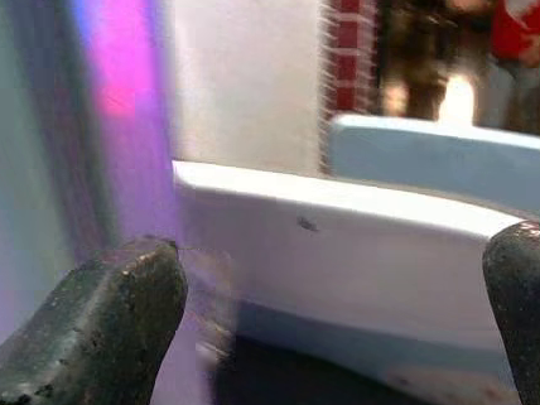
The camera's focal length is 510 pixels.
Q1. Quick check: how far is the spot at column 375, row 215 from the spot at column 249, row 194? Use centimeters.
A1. 7.8 centimeters

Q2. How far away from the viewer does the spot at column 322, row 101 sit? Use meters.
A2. 0.869 meters

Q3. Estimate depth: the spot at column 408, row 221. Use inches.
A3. 11.1 inches

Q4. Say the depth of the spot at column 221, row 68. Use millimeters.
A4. 891 millimeters

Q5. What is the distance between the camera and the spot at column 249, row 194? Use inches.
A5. 12.3 inches

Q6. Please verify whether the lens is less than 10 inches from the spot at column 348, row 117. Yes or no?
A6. No

